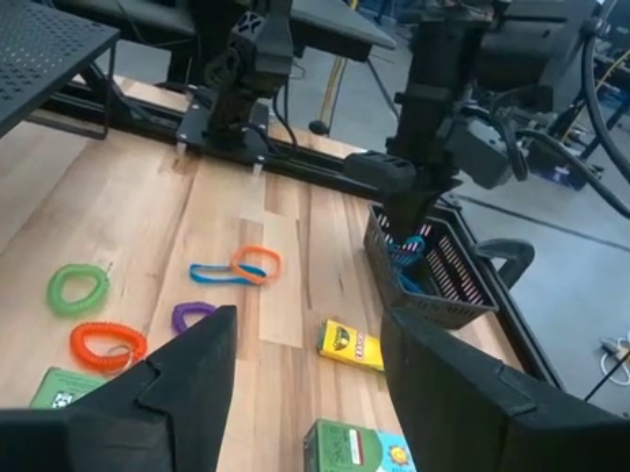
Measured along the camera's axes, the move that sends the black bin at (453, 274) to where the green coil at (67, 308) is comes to 37.4 centimeters to the left, 1.7 centimeters down and 16.7 centimeters back.
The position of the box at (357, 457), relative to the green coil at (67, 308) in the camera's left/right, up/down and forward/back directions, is 22.2 centimeters to the right, 9.6 centimeters down and 4.9 centimeters back.
